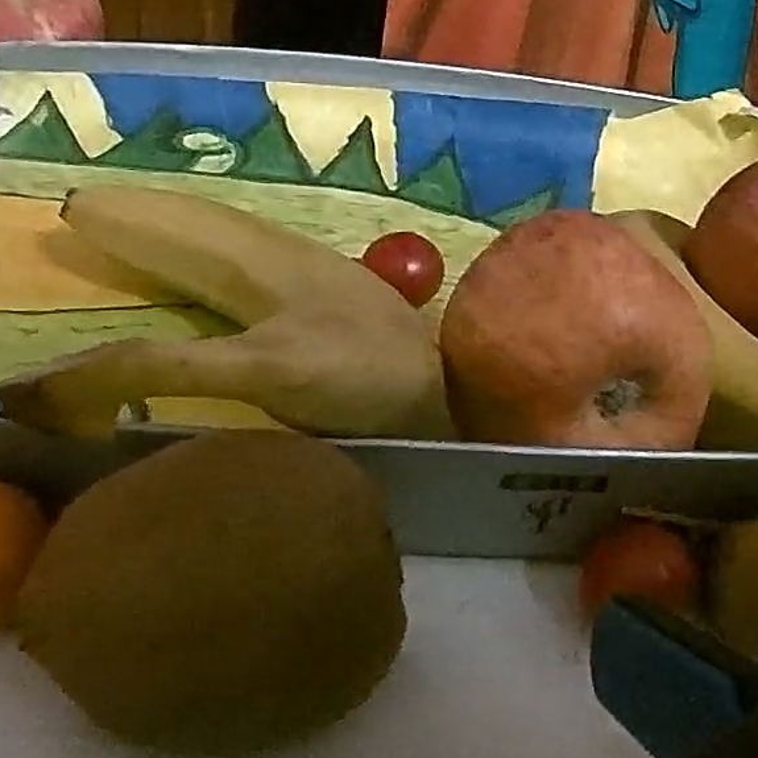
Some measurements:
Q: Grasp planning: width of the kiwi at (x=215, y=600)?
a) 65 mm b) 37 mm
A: a
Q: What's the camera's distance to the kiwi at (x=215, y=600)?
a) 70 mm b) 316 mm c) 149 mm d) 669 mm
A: c
